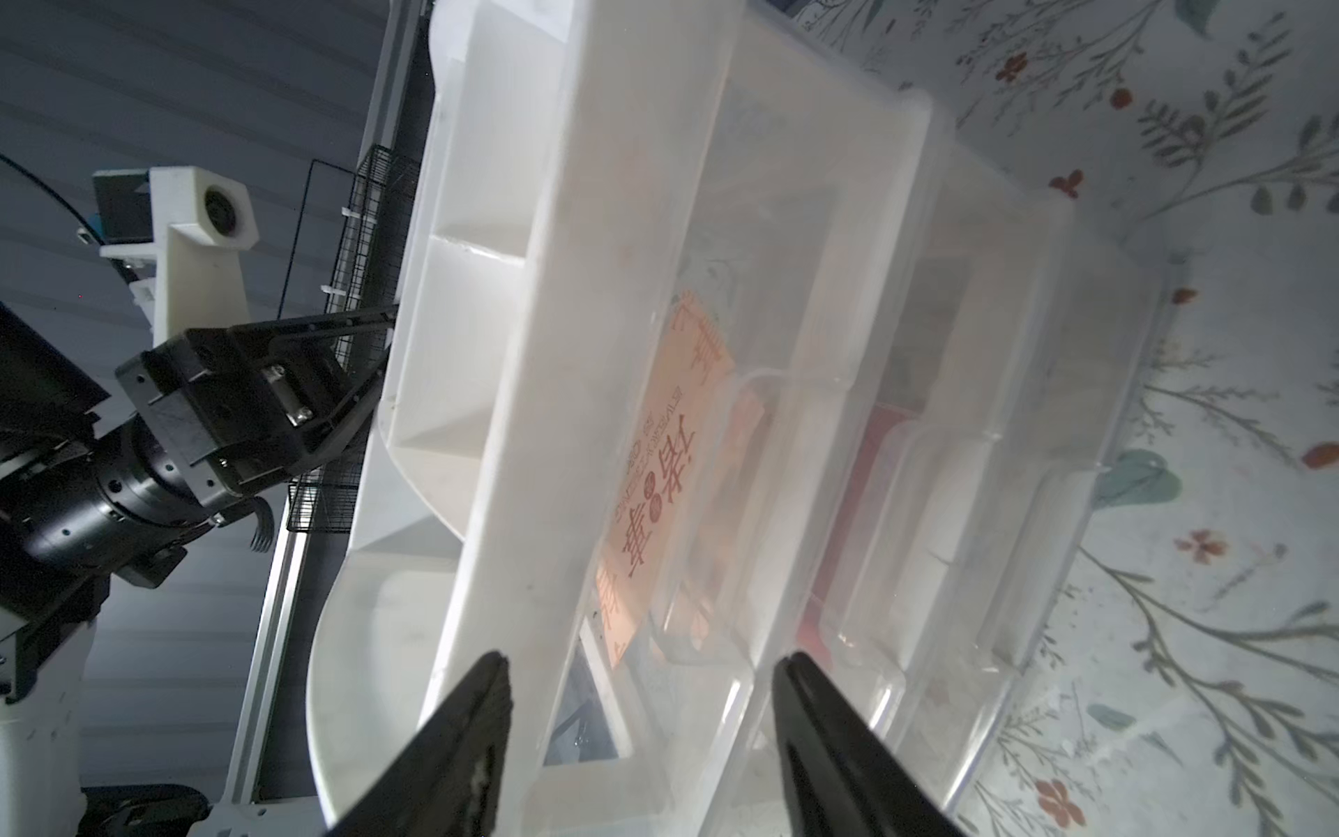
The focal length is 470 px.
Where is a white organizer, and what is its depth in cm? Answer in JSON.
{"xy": [671, 176], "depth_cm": 9.6}
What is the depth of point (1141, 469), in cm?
17.2
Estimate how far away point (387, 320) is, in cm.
21.8
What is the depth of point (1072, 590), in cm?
18.3
